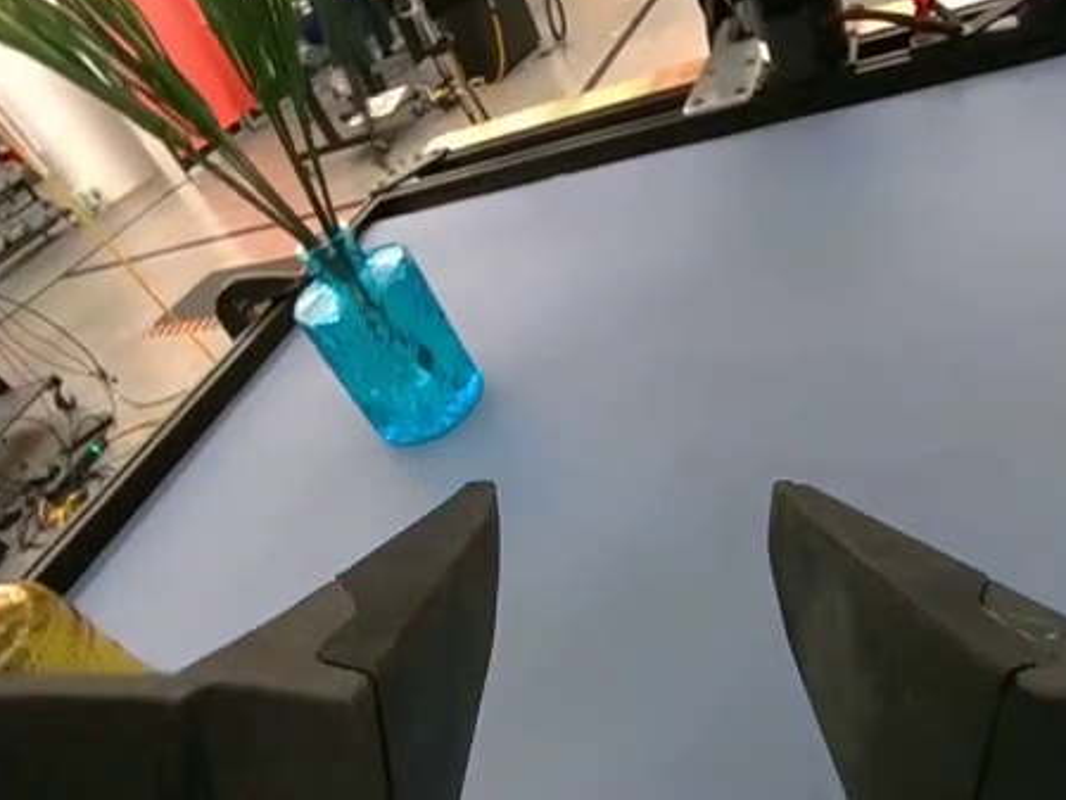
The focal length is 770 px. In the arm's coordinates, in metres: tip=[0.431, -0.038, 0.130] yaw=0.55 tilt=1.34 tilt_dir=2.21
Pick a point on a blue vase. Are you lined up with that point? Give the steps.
Blue vase: pixel (390, 350)
Spot straight below the gripper: below the picture
Gap right in the picture ≈ -0.129 m
Gap up in the picture ≈ 0.230 m
Picture right, in the arm's axes = (cos(yaw), sin(yaw)) = (cos(0.55), sin(0.55)) = (0.853, 0.523)
Picture up, in the arm's axes = (-sin(yaw), cos(yaw)) = (-0.523, 0.853)
Move = gap right * picture right + gap up * picture up = -0.129 * (0.853, 0.523) + 0.230 * (-0.523, 0.853) = (-0.230, 0.129) m
Target = tip + move = (0.431, -0.038) + (-0.230, 0.129) = (0.201, 0.091) m
Length of the move = sqrt((-0.230)^2 + 0.129^2) = 0.264 m
Lined up (within 0.02 m)? 0.264 >= 0.02, so no
